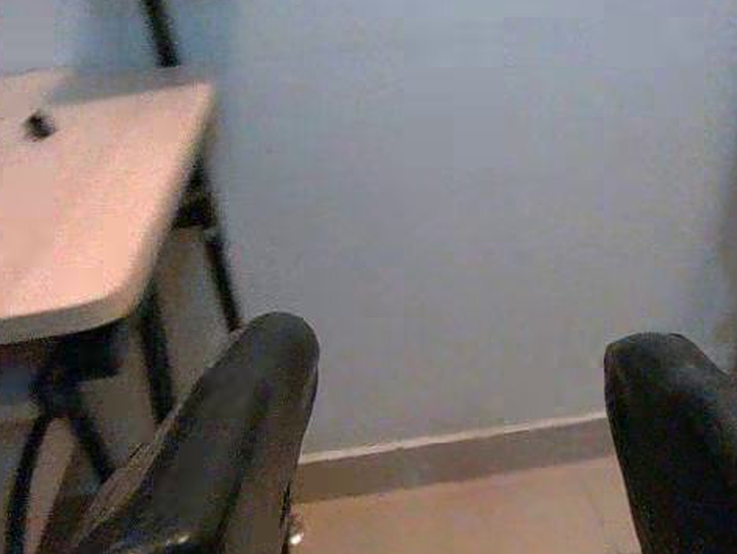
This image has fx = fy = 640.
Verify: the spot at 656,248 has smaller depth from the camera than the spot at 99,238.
No.
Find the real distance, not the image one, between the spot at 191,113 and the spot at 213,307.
322 millimeters.
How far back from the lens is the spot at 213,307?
805 millimeters.
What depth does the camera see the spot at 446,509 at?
993 millimeters.
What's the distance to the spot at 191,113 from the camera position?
536 millimeters.
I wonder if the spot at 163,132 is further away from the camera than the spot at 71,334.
Yes.
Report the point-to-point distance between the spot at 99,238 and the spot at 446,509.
791 millimeters.
